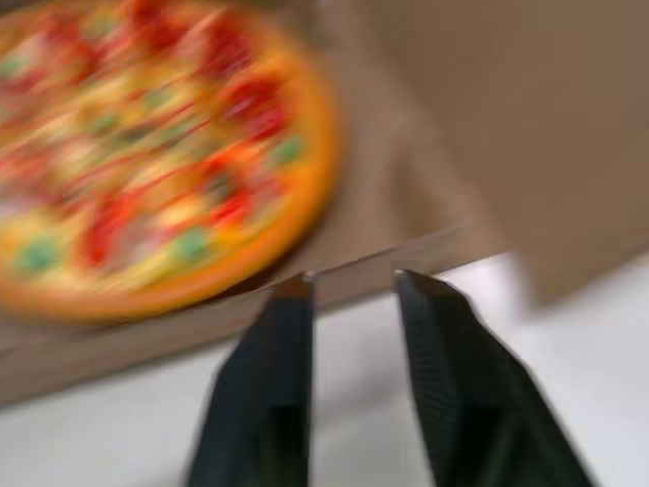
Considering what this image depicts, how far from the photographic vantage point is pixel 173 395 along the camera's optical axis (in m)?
0.137

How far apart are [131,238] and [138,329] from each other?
31mm

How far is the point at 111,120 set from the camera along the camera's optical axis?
0.164 meters

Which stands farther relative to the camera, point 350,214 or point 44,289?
point 350,214

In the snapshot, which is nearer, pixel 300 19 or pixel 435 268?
pixel 435 268

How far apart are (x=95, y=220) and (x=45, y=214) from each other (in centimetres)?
1.8

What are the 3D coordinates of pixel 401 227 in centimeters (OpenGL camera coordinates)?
(3.3, 0.7, -17.7)

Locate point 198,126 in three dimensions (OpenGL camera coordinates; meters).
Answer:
(-0.052, 0.048, -0.165)

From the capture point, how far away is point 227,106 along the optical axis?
0.171 meters

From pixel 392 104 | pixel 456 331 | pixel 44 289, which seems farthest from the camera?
pixel 392 104

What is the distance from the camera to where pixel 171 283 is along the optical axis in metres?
0.133

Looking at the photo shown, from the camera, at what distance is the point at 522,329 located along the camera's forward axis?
0.525 ft

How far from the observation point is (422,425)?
0.074 metres

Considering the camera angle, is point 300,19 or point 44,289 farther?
point 300,19

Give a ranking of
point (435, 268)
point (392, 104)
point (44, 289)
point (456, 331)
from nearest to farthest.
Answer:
point (456, 331) → point (44, 289) → point (435, 268) → point (392, 104)

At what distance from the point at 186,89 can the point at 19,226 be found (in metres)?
0.083

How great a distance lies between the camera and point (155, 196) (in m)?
0.149

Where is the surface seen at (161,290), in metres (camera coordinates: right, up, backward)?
(-0.053, -0.015, -0.132)

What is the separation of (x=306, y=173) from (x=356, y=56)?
0.320ft

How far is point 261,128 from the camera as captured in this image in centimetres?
16.6

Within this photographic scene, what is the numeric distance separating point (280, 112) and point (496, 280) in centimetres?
11.5

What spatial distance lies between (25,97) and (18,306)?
93 millimetres

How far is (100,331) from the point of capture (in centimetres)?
13.7
